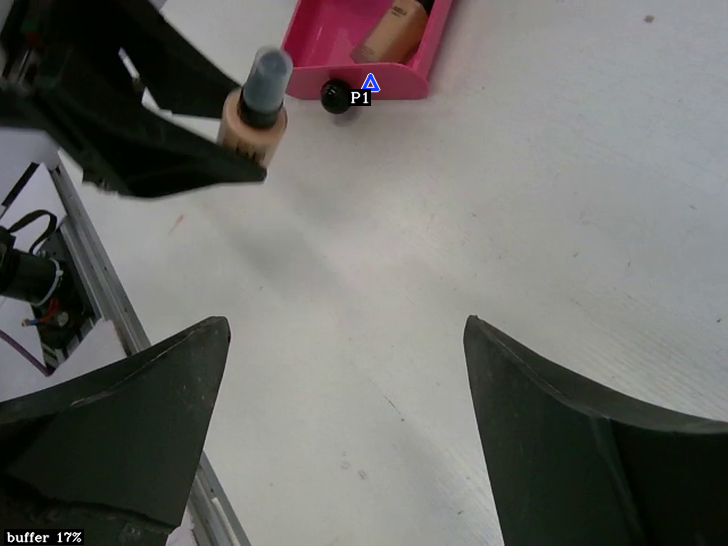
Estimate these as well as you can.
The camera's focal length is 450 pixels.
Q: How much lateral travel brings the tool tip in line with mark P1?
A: right 9 mm
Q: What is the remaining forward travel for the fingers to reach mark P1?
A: about 299 mm
